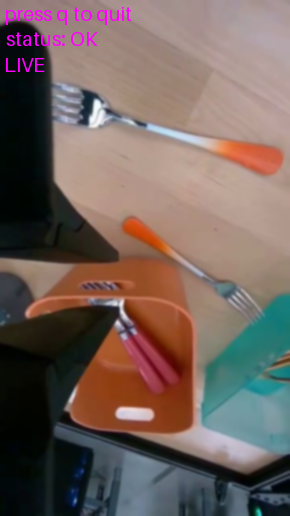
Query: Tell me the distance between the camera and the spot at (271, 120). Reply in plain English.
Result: In camera coordinates, the spot at (271, 120) has a depth of 19.4 centimeters.
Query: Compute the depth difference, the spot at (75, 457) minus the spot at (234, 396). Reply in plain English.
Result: In this image, the spot at (75, 457) is behind the spot at (234, 396) by roughly 200.7 centimeters.
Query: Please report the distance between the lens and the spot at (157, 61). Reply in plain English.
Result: The spot at (157, 61) lies at roughly 18.3 centimeters from the camera.
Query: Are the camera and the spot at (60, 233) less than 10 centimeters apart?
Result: Yep
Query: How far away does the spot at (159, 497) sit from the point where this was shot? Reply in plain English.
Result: By my estimate, the spot at (159, 497) is 290.5 centimeters from the camera.
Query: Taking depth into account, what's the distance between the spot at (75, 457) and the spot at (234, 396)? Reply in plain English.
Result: The real-world distance between the spot at (75, 457) and the spot at (234, 396) is approximately 270.0 centimeters.
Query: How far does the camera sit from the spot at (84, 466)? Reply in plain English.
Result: The scene depth at the spot at (84, 466) is 232.4 centimeters.
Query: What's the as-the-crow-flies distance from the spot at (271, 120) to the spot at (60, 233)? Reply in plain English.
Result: As the crow flies, the spot at (271, 120) to the spot at (60, 233) is 20.0 centimeters.
